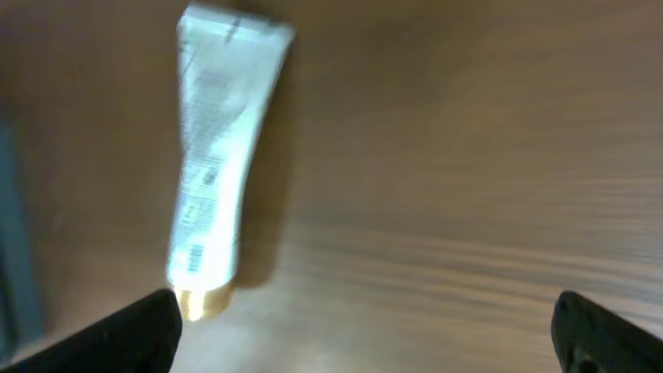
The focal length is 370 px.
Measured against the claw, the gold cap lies left.
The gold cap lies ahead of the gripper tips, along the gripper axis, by 14.2 cm.
